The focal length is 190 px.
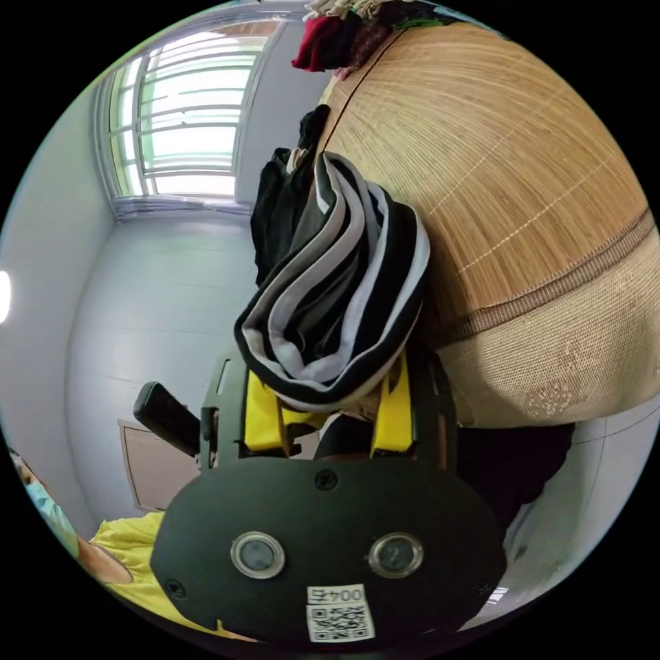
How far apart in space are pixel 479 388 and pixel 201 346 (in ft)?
6.752

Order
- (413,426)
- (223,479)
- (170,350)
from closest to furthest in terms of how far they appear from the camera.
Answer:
(223,479)
(413,426)
(170,350)

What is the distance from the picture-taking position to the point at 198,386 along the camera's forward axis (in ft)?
4.970

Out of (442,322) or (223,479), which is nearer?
(223,479)

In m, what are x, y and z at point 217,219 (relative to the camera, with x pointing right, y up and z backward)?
(-1.559, 1.582, -2.061)

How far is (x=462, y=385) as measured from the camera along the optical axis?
4.36 inches

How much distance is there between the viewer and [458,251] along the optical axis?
111mm

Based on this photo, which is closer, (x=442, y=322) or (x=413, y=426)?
(x=413, y=426)

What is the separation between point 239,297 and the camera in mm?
1928

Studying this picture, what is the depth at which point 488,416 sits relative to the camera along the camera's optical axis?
9.7cm

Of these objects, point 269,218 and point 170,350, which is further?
point 170,350

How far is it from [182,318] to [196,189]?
175.0 cm

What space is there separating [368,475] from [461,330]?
10.9 centimetres

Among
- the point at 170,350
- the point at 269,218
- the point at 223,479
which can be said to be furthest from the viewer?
the point at 170,350

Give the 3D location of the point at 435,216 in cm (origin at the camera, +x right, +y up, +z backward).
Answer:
(8.6, 9.8, -12.7)

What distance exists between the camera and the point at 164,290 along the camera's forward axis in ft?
5.242

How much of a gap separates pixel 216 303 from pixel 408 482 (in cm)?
219.4

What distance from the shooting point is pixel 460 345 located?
0.112 meters

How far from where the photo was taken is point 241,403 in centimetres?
7.1

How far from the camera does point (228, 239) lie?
2.066 meters

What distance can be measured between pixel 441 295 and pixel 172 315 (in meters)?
2.274

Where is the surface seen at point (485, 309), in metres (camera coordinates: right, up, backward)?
(0.094, 0.016, -0.094)

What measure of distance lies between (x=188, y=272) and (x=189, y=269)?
3.9 centimetres
